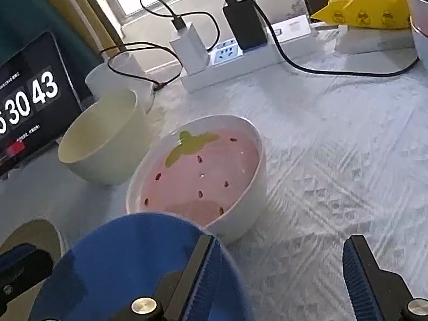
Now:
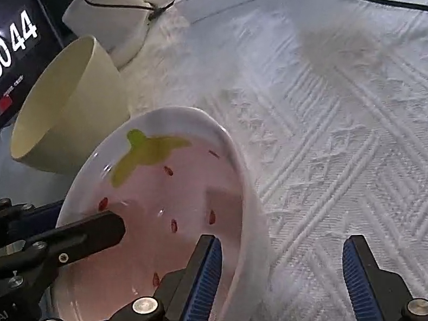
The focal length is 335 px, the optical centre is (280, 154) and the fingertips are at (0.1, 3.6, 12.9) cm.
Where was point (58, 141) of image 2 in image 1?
[105, 156]
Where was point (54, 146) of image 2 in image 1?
[100, 160]
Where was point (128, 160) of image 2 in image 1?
[176, 151]
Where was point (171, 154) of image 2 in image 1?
[204, 146]
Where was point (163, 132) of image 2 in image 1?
[202, 132]
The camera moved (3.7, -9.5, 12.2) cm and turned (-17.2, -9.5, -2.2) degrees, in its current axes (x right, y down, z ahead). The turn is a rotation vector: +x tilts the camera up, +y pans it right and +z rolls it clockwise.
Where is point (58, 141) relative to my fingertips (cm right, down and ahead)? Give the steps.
Match in image 1: (105, 156)
Lens distortion: too large to triangulate
Depth ≈ 19.2 cm
Right of the camera ≈ -15.2 cm
Down from the camera ≈ -0.9 cm
From the fingertips = (right, down, depth) - fingertips = (-15.2, -0.9, 19.2) - (0.1, 3.6, 12.9) = (-15.3, -4.5, 6.3) cm
Between the fingers? no
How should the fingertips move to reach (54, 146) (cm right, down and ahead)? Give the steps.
Match in image 1: (100, 160)
Lens distortion: too large to triangulate
Depth ≈ 19.2 cm
Right of the camera ≈ -15.6 cm
Down from the camera ≈ -0.6 cm
From the fingertips = (right, down, depth) - fingertips = (-15.6, -0.6, 19.2) - (0.1, 3.6, 12.9) = (-15.7, -4.2, 6.3) cm
Between the fingers? no
